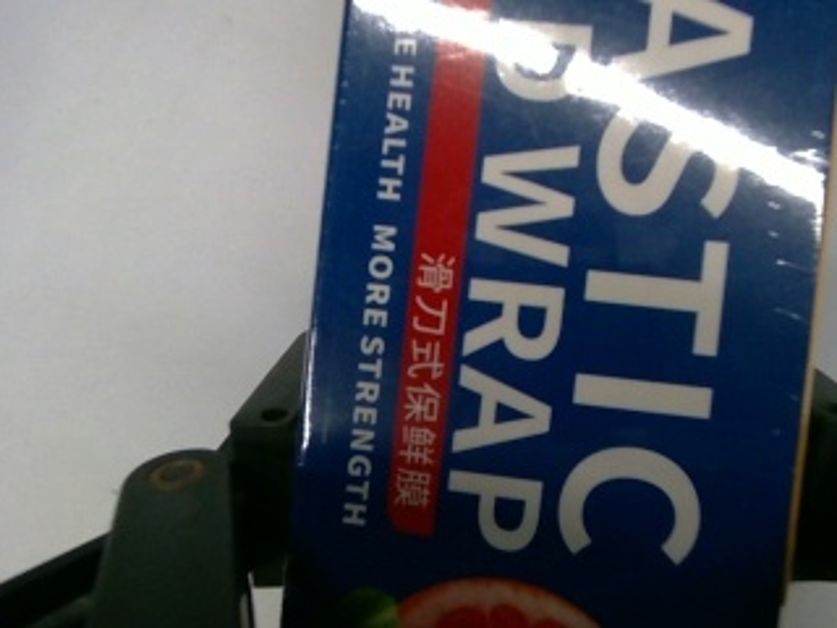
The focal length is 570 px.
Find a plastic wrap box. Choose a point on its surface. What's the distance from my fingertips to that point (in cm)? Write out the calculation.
Where the fingertips would meet: at (520, 346), depth ≈ 11.2 cm
Plastic wrap box: at (576, 302), depth ≈ 5.8 cm
Forward = object depth - fingertip depth = 5.8 - 11.2 = -5.4 cm
Right of the fingertips ≈ 0.2 cm
Down from the fingertips ≈ -0.8 cm
Total distance = √(forward² + right² + down²) = √((-5.4)² + 0.2² + (-0.8)²) = 5.5 cm
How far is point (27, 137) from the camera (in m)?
0.122
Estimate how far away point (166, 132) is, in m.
0.120
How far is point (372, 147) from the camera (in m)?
0.060
